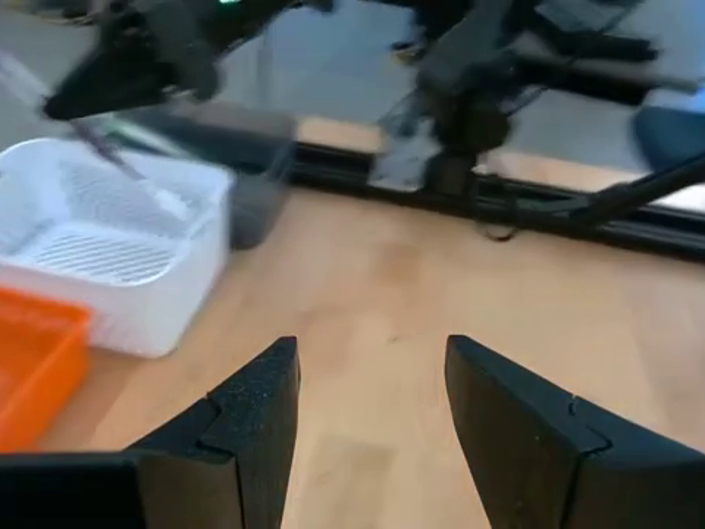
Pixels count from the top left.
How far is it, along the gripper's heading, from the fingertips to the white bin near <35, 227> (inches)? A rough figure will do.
About 12 in along the axis.
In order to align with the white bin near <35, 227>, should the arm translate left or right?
Left.
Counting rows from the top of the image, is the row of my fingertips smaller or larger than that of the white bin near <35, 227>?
The row number is larger for the fingertips.
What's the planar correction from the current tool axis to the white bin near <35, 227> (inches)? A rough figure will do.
It's 11 in to the left and 2 in down.
